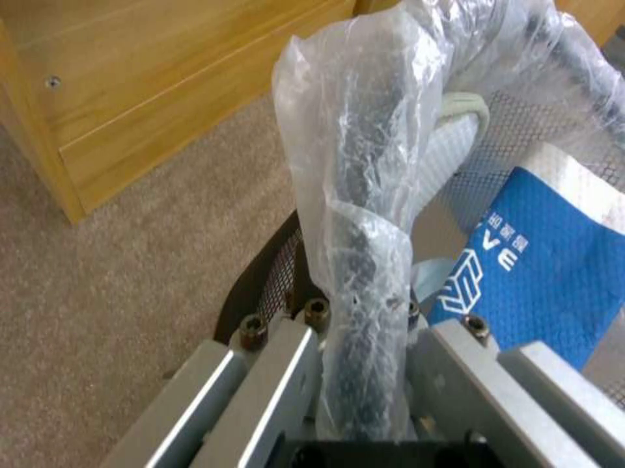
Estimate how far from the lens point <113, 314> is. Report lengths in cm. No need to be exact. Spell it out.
thirty-six centimetres

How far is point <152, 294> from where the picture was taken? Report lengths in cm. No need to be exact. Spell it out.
thirty-eight centimetres

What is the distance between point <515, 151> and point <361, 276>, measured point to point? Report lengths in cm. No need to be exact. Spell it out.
thirteen centimetres

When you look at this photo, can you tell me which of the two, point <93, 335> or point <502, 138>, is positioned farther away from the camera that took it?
point <93, 335>

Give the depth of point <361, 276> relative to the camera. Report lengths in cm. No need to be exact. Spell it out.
nine centimetres

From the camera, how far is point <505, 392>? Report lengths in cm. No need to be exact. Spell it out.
seven centimetres

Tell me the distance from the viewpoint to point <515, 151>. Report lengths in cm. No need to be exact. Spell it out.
eighteen centimetres

